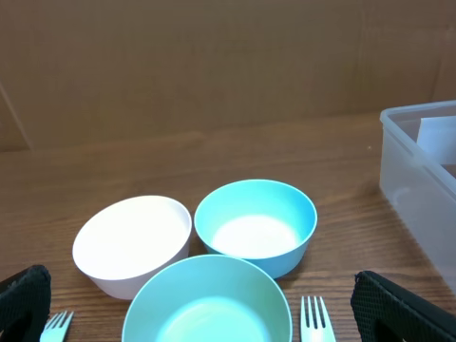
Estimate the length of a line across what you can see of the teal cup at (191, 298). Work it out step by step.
Real size ≈ 11.4 cm
Edge pixels: (134, 298), (285, 298)
Size in the image = 285 − 134 = 151 px
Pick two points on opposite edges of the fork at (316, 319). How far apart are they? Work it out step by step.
Real size ≈ 2.2 cm
Edge pixels: (300, 319), (329, 319)
Size in the image = 329 − 300 = 29 px
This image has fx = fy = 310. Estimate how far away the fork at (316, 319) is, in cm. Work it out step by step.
Distance from the camera = focal length × real size / size in the image = 310 × 2.2 / 29 = 23.5 cm
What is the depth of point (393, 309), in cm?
7.6
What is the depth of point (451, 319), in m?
0.064
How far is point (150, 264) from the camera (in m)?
0.330
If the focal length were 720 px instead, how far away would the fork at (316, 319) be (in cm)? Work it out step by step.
Distance from the camera = focal length × real size / size in the image = 720 × 2.2 / 29 = 54.6 cm
